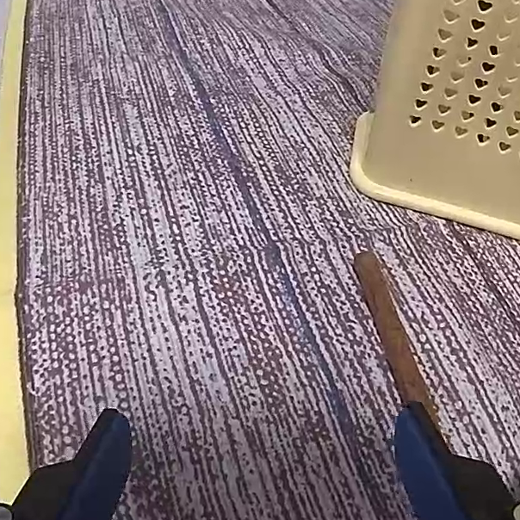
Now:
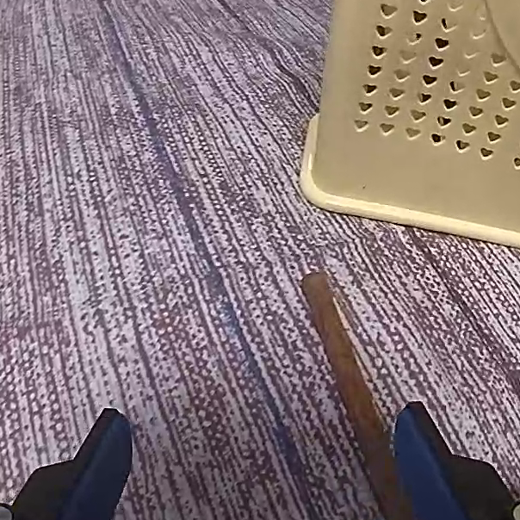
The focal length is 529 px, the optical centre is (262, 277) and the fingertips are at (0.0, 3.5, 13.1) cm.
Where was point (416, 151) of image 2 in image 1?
[462, 149]
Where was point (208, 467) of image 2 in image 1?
[265, 423]
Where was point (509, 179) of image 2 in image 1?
out of view
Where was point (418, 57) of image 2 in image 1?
[473, 61]
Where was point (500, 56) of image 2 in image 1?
out of view
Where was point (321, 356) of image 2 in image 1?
[371, 328]
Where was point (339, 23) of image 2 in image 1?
[403, 26]
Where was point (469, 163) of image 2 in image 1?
[509, 163]
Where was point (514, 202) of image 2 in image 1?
out of view
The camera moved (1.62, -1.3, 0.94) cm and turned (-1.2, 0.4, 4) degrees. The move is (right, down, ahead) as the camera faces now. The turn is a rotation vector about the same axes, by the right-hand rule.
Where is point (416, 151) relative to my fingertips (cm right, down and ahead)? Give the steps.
Match in image 1: (462, 149)
Lens distortion: too large to triangulate
Depth: about 16.8 cm
Right of the camera: about 5.1 cm
Down from the camera: about -4.2 cm
Offset = (right, down, depth) - fingertips = (5.1, -4.2, 16.8) - (0.0, 3.5, 13.1) = (5.1, -7.7, 3.7) cm
Between the fingers? no
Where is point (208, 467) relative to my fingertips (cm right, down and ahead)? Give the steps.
Match in image 1: (265, 423)
Lens distortion: small
Corrected for the turn = (265, 423) rotated by (1.2, -0.4, -4) degrees = (271, 411)
Shift in x = 271 - 208 = 63 px
Pixels from centre = 271 - 262 = 9 px
Depth = (focal length * move right - pixels from centre * move ahead) / shift = (529 * 1.62 - 9 * 0.94) / 63 = (856.98 - 8.46) / 63 = 848.52 / 63 = 13.5 cm
Right of the camera: about -1.4 cm
Down from the camera: about 5.1 cm
Offset = (right, down, depth) - fingertips = (-1.4, 5.1, 13.5) - (0.0, 3.5, 13.1) = (-1.4, 1.6, 0.4) cm
Between the fingers? maybe
